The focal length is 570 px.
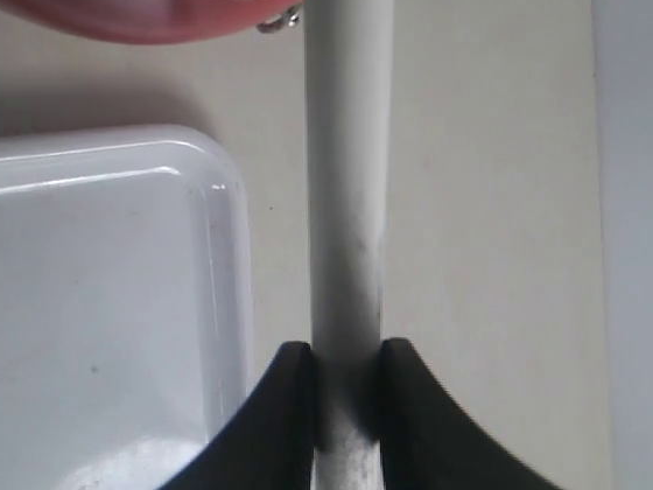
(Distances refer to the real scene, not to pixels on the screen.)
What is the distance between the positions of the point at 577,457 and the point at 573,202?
0.848 feet

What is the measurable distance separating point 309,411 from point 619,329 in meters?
0.445

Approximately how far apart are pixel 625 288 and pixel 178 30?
1.357ft

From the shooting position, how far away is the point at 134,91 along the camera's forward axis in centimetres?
20.0

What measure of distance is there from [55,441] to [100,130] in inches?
4.43

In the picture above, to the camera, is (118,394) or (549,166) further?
(549,166)

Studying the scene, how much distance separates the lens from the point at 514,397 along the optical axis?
0.429 meters

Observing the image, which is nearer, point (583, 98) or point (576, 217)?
point (583, 98)

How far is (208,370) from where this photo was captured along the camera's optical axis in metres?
0.250

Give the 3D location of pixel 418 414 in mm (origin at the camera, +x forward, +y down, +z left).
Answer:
(86, 25, -14)

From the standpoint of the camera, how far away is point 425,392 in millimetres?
93

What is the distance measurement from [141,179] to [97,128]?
0.074ft

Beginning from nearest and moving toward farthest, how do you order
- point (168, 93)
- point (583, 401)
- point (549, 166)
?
point (168, 93) < point (549, 166) < point (583, 401)

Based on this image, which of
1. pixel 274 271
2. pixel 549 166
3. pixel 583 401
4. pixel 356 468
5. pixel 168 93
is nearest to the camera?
pixel 356 468

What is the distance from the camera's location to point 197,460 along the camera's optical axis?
0.077 metres

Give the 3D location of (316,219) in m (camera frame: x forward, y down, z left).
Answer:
(0.093, -0.004, 0.002)

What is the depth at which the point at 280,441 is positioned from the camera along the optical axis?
0.265 feet

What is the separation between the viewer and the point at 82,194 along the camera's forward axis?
0.193 meters

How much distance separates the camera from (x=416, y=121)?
0.292 metres

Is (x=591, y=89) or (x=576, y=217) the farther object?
(x=576, y=217)

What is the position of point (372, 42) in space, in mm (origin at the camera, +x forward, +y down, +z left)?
(81, -29, -7)

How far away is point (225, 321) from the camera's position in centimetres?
24.9

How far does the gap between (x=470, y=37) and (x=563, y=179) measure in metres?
0.143
